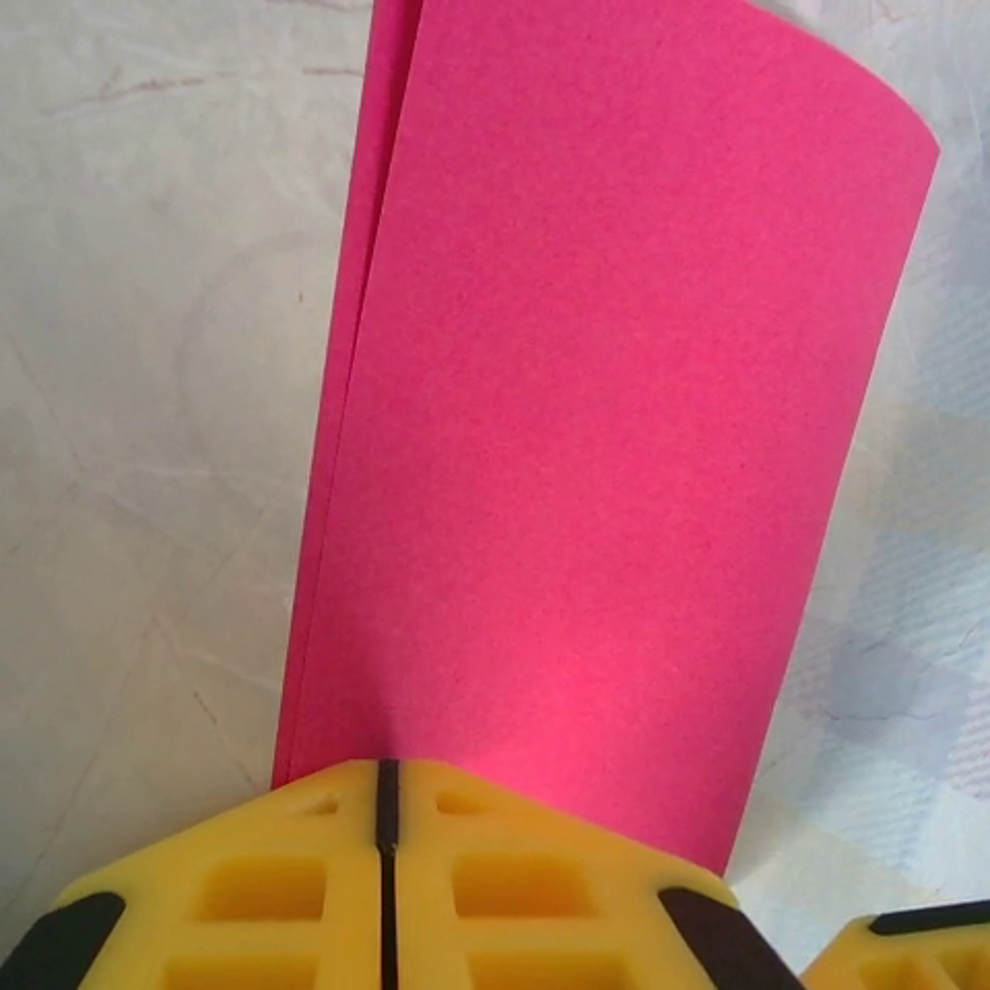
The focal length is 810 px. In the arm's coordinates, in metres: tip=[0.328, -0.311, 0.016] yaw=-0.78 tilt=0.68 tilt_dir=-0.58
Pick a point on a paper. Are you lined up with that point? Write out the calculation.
Paper: at (640, 242)
Where the gripper would land if lowered vertically: (375, 796)
Gap right in the image ≈ 0.036 m
Gap up in the image ≈ 0.061 m
Image right, in the arm's axes = (cos(yaw), sin(yaw)) = (cos(-0.78), sin(-0.78)) = (0.711, -0.703)
Image up, in the arm's axes = (-sin(yaw), cos(yaw)) = (0.703, 0.711)
Move = gap right × image right + gap up × image up = 0.036 × (0.711, -0.703) + 0.061 × (0.703, 0.711) = (0.068, 0.018) m
Goal = tip + move = (0.328, -0.311) + (0.068, 0.018) = (0.396, -0.293) m
Distance to move = √(0.068² + 0.018²) = 0.070 m
Lined up (within 0.02 m)? 0.070 ≥ 0.02, so no
